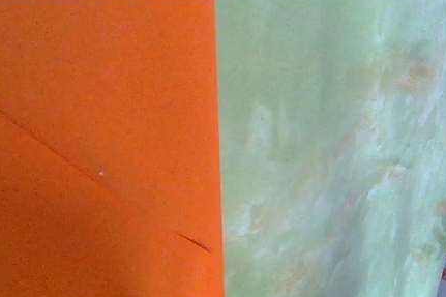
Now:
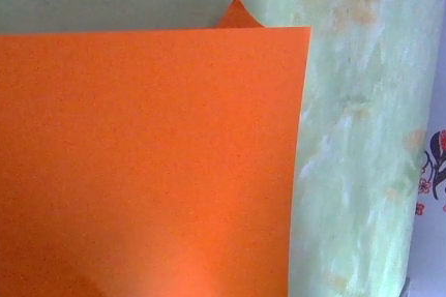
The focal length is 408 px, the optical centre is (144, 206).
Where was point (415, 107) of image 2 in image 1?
out of view
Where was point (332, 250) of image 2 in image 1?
[376, 276]
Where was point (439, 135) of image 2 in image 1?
out of view
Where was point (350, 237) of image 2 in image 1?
[390, 271]
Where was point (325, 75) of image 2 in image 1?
[396, 119]
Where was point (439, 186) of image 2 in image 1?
out of view
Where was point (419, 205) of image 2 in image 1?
out of view
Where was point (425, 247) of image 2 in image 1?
out of view
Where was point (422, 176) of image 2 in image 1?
out of view
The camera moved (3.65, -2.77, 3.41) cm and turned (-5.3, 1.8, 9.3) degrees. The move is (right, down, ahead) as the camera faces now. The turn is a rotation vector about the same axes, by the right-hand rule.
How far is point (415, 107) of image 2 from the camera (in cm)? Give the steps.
Match in image 1: out of view, so can't triangulate
Depth ~ 37.9 cm
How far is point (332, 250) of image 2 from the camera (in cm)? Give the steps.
Match in image 1: (376, 276)
Lens distortion: small
Without the rotation = (376, 276) rotated by (5.3, -1.8, -9.3) degrees = (363, 201)
Parallax in y = 201 - 250 = -49 px
Pixels from centre = 201 - 206 = -5 px
Depth = (focal length * move down - pixels from centre * move ahead) / parallax = (408 * (-2.77) - (-5) * 3.41) / (-49) = (-1130.16 - (-17.05)) / (-49) = -1113.11 / (-49) = 22.7 cm
